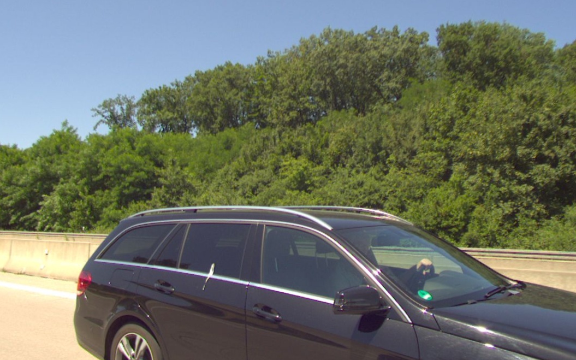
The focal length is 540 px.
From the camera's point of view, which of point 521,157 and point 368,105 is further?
point 368,105

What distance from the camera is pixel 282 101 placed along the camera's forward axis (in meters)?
72.3

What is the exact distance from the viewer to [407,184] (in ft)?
114

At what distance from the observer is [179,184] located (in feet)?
146

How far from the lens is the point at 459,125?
36.0 metres

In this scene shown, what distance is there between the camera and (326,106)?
238 ft

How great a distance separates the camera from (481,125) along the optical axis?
3228cm

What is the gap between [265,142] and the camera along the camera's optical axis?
158ft

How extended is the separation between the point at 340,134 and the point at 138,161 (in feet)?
68.1

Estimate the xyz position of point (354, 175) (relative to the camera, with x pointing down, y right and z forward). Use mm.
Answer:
(-266, 4311, 36879)

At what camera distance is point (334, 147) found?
41.0m

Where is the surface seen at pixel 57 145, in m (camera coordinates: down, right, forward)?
(-3.88, -26.02, 59.58)

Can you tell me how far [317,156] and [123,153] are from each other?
24.7m

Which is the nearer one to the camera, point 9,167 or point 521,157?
point 521,157

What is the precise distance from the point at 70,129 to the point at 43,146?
5987 mm

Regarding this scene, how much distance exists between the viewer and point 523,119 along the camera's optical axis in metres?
32.0

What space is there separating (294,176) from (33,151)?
37.8m

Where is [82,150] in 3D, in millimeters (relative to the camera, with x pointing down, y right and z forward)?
(-3214, -22898, 58920)

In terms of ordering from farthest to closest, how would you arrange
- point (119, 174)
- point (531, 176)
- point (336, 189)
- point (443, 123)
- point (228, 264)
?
point (119, 174) → point (336, 189) → point (443, 123) → point (531, 176) → point (228, 264)

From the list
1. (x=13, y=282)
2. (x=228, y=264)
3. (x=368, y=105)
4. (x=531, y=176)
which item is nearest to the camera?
(x=228, y=264)

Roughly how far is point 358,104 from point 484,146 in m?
45.9

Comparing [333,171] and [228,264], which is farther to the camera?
[333,171]

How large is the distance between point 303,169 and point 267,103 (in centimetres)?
3834
